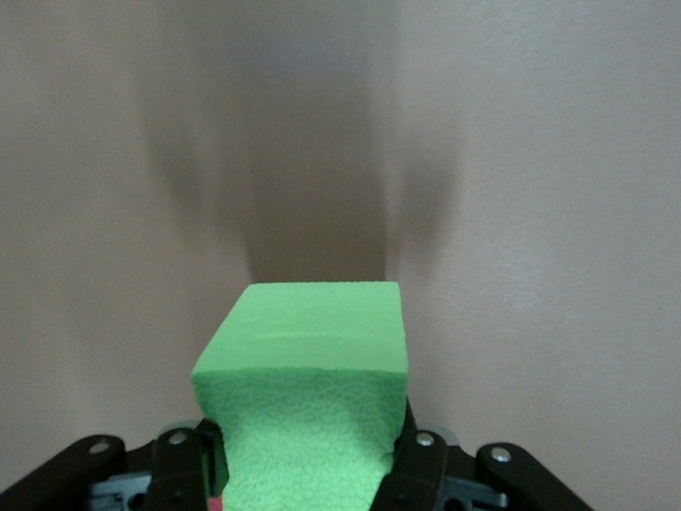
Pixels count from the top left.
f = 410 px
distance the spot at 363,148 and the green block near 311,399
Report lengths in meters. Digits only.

0.117

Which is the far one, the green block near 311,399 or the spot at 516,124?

spot at 516,124

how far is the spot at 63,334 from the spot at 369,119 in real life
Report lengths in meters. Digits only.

0.222

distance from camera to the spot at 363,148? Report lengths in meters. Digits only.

0.186

